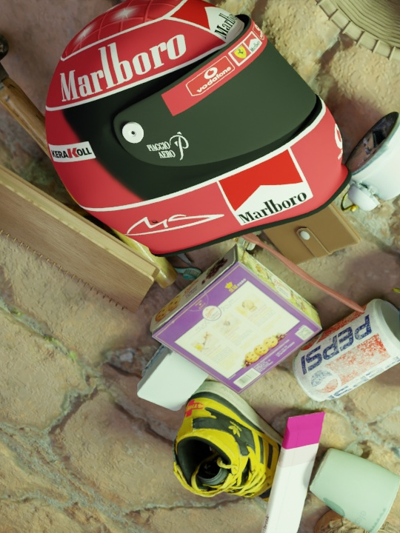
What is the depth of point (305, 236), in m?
0.755
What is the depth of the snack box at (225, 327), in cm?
80.7
